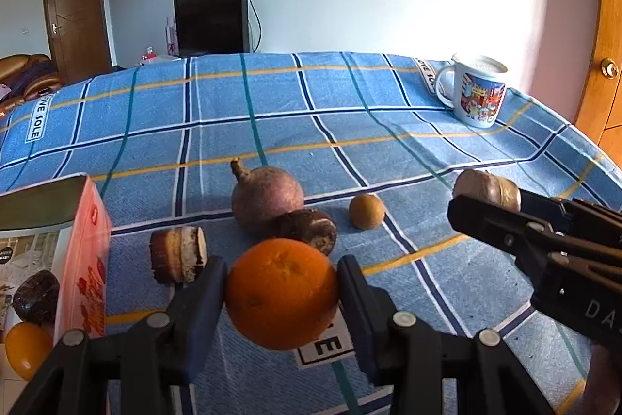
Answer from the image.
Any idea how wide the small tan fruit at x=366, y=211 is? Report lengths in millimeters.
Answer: 28
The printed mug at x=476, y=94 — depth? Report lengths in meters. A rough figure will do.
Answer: 0.34
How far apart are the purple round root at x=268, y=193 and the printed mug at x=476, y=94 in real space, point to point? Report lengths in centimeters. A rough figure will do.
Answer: 36
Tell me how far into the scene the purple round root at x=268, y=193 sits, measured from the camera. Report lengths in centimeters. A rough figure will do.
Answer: 18
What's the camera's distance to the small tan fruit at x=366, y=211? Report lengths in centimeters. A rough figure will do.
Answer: 20
